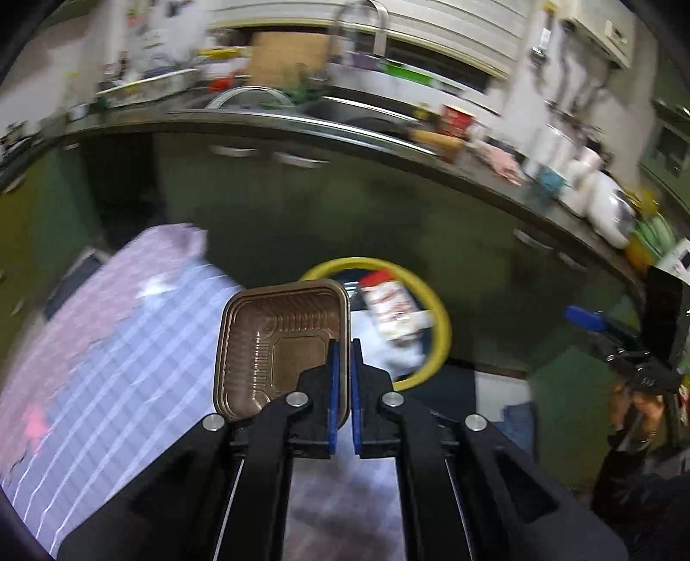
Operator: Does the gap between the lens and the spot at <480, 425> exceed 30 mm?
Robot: yes
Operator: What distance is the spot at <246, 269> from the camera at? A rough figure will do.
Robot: 880 mm
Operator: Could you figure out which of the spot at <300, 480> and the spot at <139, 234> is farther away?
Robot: the spot at <139, 234>
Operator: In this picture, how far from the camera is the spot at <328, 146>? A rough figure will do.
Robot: 517 mm
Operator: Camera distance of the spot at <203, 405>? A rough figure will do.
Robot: 202 mm
